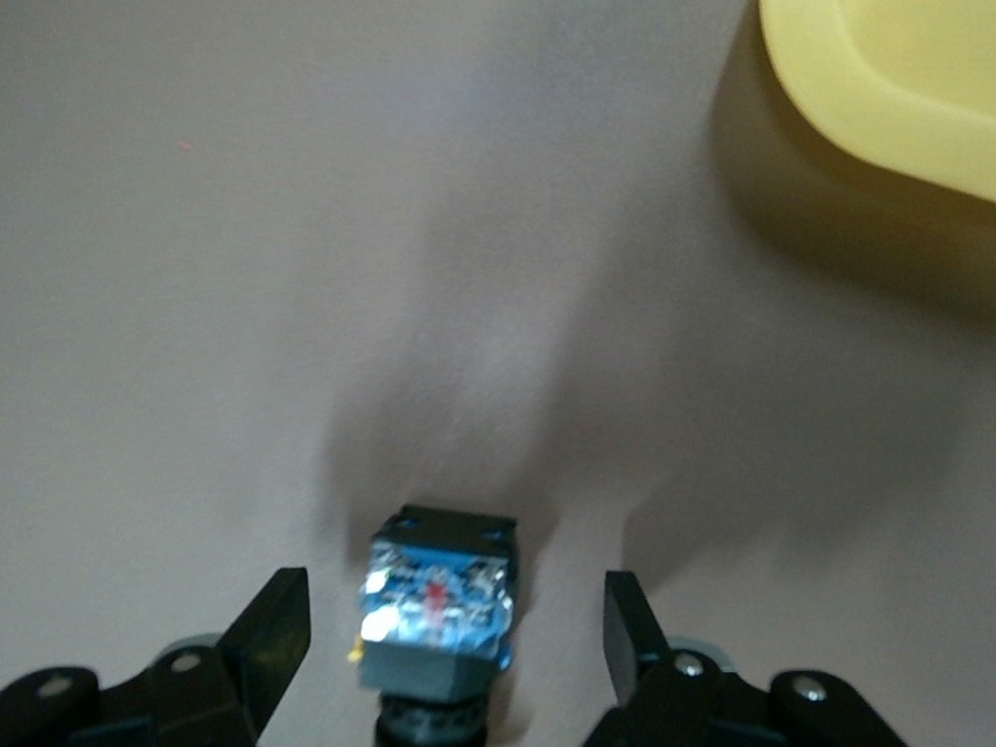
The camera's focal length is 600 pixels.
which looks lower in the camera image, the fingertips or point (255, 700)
point (255, 700)

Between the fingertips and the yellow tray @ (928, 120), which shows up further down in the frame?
the fingertips

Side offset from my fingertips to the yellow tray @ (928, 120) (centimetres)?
9.2cm right

